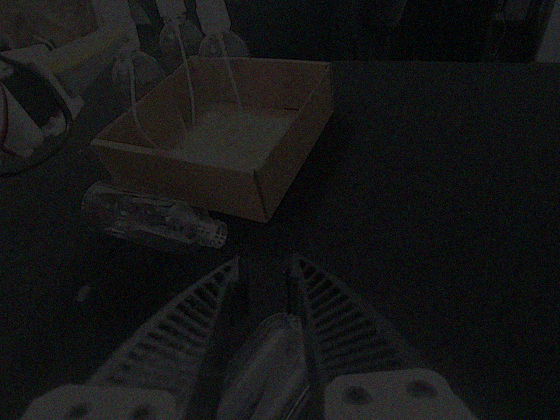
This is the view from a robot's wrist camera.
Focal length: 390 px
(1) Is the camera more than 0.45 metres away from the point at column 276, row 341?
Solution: nope
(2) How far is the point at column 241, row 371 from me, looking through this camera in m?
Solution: 0.203
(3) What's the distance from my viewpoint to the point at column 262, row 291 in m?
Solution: 0.240
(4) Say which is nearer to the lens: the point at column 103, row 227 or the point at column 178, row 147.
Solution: point at column 103, row 227
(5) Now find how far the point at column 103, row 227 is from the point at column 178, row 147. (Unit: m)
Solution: 0.108
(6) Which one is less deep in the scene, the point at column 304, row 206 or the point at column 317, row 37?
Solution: point at column 304, row 206
